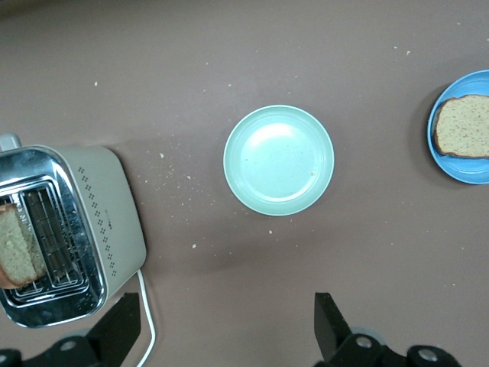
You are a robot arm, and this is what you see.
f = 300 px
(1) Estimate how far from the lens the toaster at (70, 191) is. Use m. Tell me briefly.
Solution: Approximately 0.387 m.
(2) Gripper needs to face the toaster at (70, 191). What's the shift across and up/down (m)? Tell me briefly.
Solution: You'd go 0.222 m to the left and 0.036 m up.
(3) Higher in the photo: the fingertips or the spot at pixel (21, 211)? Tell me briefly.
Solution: In the photo, the spot at pixel (21, 211) appears higher than the fingertips.
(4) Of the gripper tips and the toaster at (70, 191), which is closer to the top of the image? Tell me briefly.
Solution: The toaster at (70, 191) is nearer the top of the image than the gripper tips.
